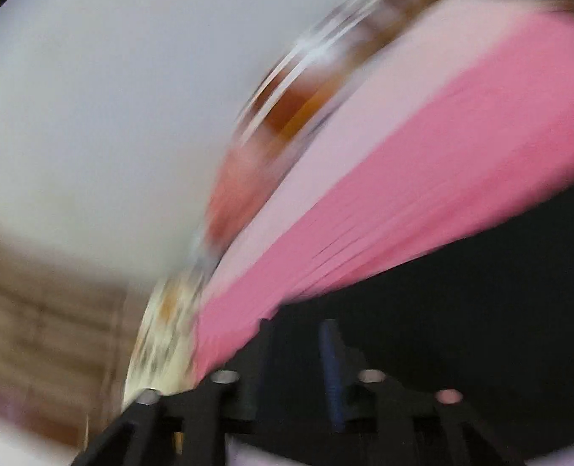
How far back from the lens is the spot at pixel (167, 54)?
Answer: around 45.7 cm
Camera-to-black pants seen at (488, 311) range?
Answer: around 12.5 cm
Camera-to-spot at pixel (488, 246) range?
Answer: around 14.2 cm
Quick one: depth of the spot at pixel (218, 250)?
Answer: around 72.4 cm
